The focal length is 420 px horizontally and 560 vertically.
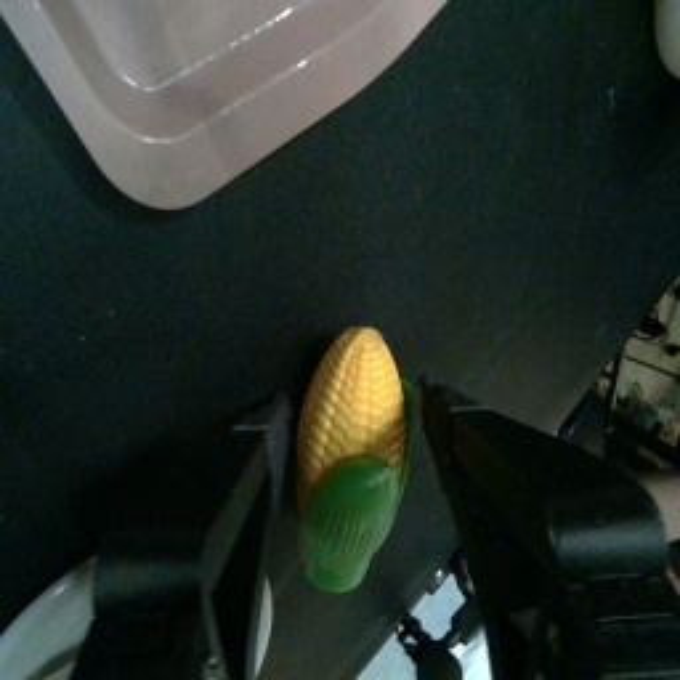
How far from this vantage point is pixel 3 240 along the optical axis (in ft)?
0.304

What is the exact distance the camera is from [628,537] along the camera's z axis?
71 millimetres

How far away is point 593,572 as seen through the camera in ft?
0.231

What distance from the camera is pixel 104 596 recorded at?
70 millimetres

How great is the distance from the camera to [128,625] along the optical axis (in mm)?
70

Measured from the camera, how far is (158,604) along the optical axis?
0.070m

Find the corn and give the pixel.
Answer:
[349,452]

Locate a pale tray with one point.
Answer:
(213,96)

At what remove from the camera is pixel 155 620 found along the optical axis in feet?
0.231
